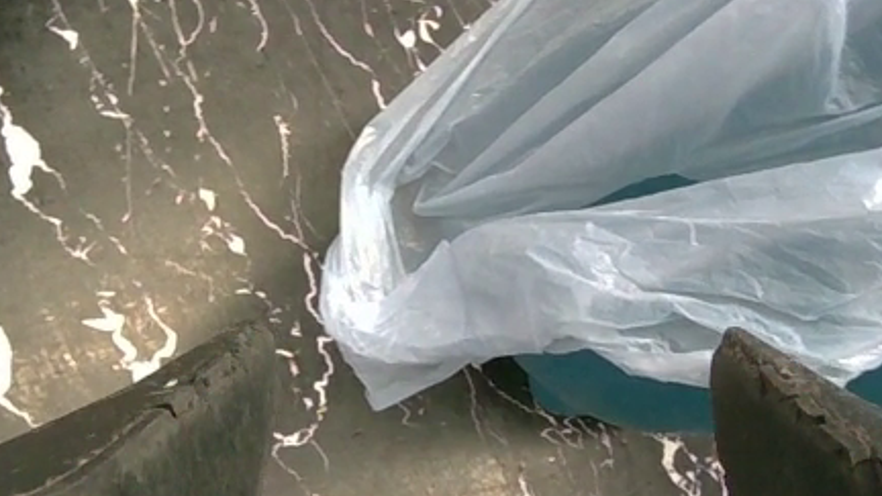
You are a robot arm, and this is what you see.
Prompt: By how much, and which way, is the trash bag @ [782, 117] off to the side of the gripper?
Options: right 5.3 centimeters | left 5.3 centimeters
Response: right 5.3 centimeters

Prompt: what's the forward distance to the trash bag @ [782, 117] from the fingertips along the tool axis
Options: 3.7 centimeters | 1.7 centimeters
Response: 3.7 centimeters

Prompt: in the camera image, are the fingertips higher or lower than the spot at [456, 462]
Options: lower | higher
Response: higher

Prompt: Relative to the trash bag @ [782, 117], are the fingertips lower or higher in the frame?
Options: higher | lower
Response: lower

